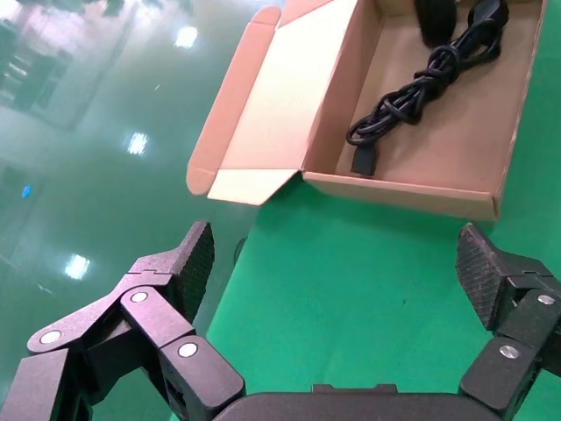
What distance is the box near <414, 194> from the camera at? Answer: Close to 31.0 centimeters.
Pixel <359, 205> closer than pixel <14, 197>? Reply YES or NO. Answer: YES
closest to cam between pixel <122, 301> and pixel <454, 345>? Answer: Pixel <122, 301> sits closer.
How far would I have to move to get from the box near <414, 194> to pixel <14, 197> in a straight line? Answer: Close to 78.6 centimeters.
